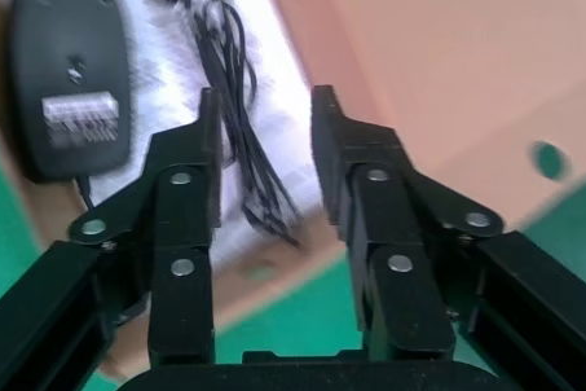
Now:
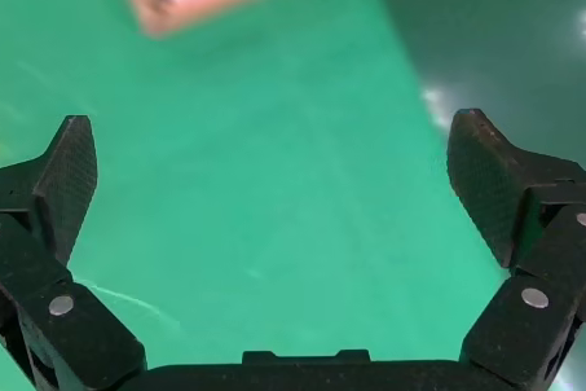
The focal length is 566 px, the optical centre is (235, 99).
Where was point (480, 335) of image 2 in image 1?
on the gripper
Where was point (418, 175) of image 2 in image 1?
out of view
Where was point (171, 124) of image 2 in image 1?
out of view
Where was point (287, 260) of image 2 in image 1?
out of view
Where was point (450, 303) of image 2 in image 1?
out of view
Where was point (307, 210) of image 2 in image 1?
out of view
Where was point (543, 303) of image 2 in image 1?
on the gripper
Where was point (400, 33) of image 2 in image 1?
hidden
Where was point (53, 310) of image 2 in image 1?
on the gripper
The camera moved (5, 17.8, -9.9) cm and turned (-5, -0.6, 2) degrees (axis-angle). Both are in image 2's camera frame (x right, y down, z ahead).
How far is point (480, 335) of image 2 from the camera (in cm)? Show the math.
In image 1: it moves with the camera, so can't triangulate
Depth by eye ≈ 7.4 cm
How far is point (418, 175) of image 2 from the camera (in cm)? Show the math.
In image 1: out of view, so can't triangulate
Depth by eye ≈ 49.1 cm
